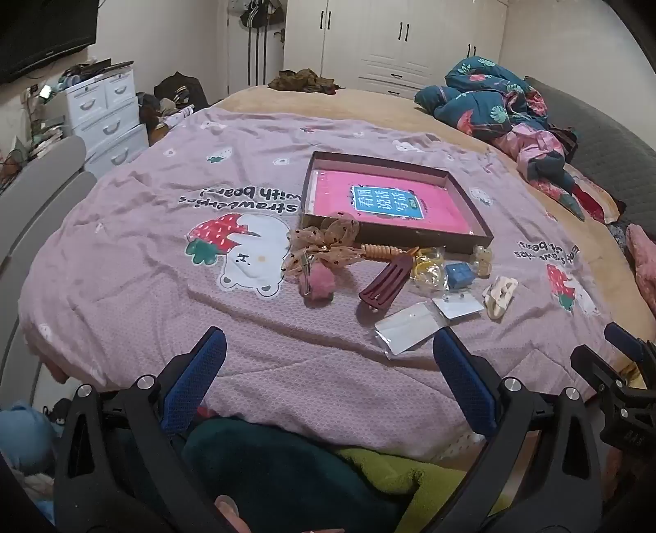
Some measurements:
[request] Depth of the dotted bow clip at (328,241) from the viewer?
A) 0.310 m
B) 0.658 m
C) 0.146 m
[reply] A
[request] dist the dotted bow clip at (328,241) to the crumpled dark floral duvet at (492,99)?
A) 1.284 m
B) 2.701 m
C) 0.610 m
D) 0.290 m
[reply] A
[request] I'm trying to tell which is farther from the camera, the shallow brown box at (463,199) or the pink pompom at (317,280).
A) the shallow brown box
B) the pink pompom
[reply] A
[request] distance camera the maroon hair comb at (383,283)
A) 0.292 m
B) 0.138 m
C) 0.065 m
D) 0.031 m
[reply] A
